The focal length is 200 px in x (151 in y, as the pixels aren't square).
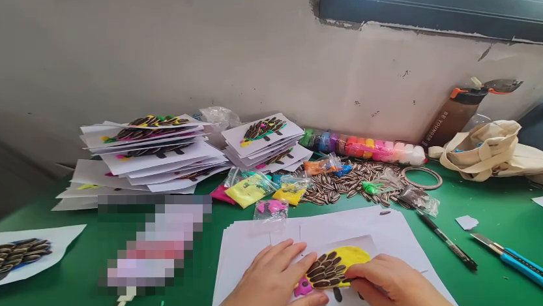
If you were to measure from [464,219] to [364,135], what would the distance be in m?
0.354

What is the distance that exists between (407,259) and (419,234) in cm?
6.4

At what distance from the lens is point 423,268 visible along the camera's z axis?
0.226 metres

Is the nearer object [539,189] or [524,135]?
[539,189]

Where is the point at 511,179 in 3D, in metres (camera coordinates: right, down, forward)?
(0.585, 0.078, 0.356)

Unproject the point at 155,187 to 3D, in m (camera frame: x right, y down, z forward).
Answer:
(-0.177, 0.076, 0.379)

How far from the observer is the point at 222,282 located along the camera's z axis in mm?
263

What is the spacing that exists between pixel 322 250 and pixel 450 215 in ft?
0.875

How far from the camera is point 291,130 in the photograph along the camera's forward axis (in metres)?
0.442

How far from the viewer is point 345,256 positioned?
258mm

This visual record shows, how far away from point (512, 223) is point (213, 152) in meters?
0.621

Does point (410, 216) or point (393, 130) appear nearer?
point (410, 216)

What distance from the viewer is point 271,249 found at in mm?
274

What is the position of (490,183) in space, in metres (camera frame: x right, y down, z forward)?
(0.513, 0.088, 0.356)

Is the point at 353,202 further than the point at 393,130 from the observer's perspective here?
No

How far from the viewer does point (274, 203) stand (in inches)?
14.25

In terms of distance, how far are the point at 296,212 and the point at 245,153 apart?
17.9cm

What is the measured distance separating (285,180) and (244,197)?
8.6cm

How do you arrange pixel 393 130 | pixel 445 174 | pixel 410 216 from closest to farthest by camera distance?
pixel 410 216 → pixel 445 174 → pixel 393 130

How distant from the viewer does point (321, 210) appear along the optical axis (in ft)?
1.136

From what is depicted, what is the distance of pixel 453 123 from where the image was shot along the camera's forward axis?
0.409m

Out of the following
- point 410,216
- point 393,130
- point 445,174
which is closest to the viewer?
point 410,216

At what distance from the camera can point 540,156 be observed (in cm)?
31.1
